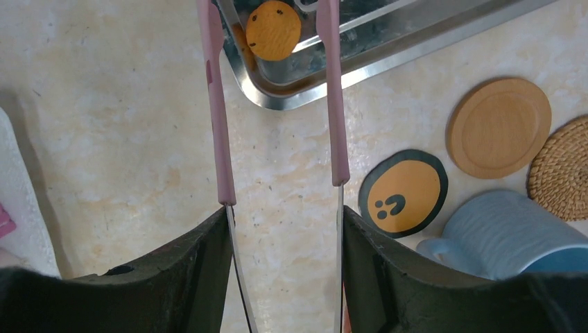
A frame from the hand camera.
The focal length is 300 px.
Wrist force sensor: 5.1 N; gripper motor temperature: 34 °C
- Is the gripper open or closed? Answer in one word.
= Open
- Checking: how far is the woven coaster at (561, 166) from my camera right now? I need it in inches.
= 10.8
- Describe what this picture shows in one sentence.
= A gripper with pink-edged fingers reaches over a beige speckled surface holding a grey tray with a round orange-brown item in it, several round coasters and a blue mug lying on its side.
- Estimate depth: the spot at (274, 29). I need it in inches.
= 8.9
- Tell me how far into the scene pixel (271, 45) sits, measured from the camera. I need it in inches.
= 9.1
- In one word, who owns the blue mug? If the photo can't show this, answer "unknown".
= Unknown
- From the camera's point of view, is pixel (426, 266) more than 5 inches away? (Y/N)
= N
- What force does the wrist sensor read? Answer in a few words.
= 5.1 N
